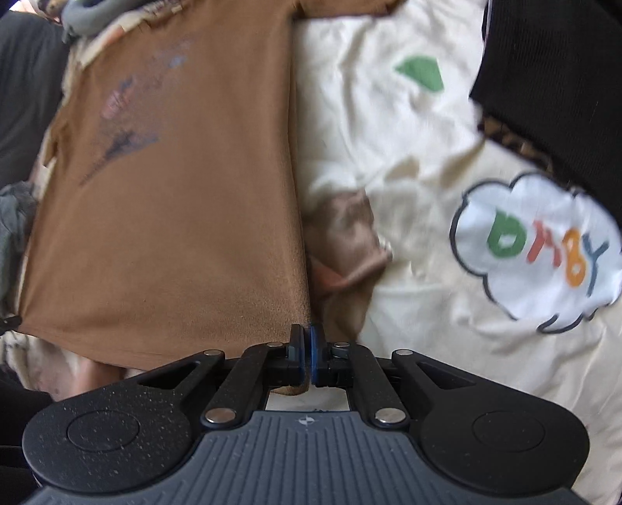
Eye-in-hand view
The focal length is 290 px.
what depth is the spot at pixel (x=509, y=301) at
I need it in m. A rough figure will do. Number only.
0.16

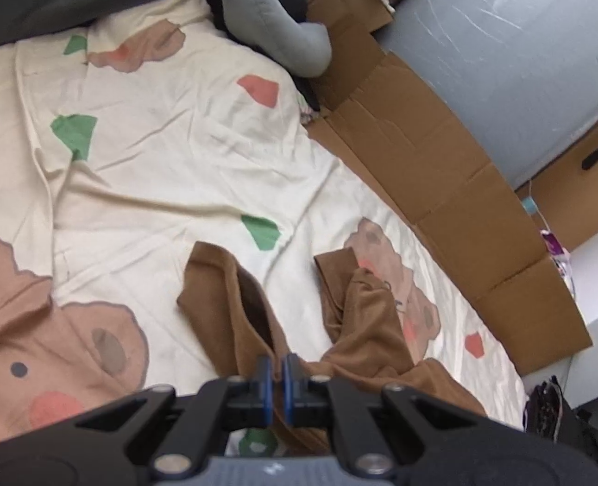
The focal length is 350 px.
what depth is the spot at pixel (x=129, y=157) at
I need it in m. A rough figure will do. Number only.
0.28

